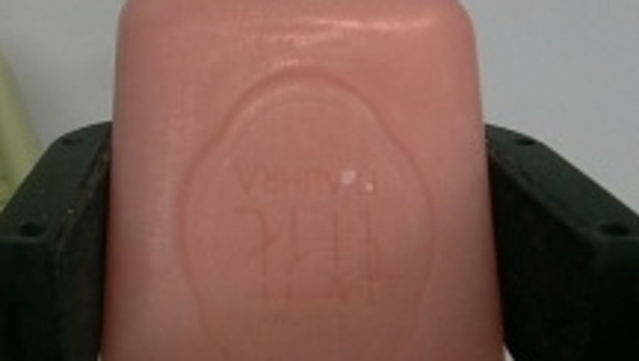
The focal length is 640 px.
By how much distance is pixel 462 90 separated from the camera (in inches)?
3.22

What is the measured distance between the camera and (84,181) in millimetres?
73

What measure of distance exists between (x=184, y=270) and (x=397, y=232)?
0.024m

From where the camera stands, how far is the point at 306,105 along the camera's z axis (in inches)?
2.97

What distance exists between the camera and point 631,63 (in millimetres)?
255

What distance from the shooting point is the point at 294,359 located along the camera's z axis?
0.072 meters

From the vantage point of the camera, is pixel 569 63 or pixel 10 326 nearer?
pixel 10 326

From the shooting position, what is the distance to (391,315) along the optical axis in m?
0.074

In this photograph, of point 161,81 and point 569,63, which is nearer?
point 161,81

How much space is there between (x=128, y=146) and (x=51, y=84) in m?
0.150

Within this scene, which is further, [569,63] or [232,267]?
[569,63]

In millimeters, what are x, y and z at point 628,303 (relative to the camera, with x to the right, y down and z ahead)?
(32, 13, 73)

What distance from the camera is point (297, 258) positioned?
7.3 cm

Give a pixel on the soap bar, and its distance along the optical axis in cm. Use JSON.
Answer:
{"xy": [306, 235], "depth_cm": 7.3}

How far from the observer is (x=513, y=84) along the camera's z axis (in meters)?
0.241

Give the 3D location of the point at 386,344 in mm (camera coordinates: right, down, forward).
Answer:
(7, 18, 74)

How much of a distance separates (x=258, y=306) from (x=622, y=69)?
0.733ft

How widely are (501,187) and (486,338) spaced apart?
1.8cm
